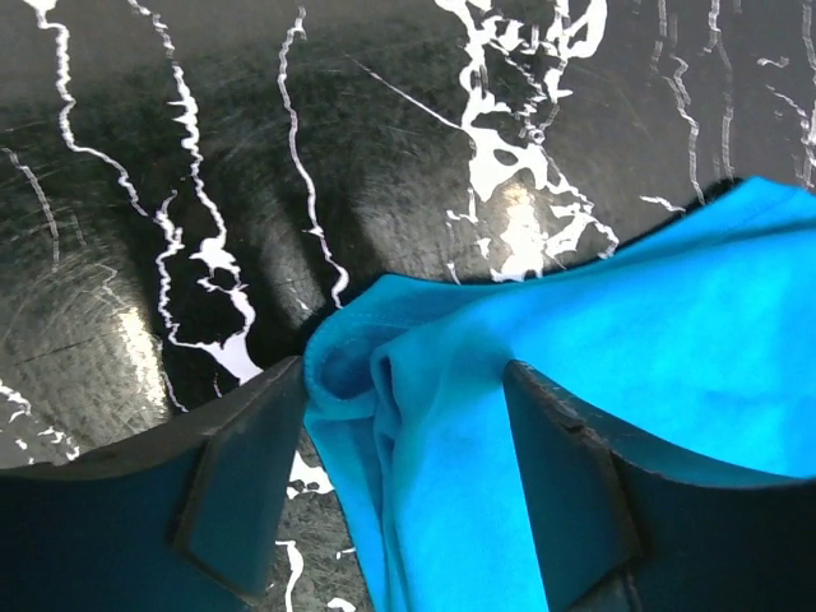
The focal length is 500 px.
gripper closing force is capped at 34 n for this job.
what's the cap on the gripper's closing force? the closing force is capped at 34 n.
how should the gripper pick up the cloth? pinch a raised fold gently
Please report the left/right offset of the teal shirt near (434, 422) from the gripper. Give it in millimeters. Right by 9 mm
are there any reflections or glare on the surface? yes, a couple of bright glare spots
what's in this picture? a piece of bright blue fabric lies between two dark gripper fingers on a glossy black surface with white marble-like veins.
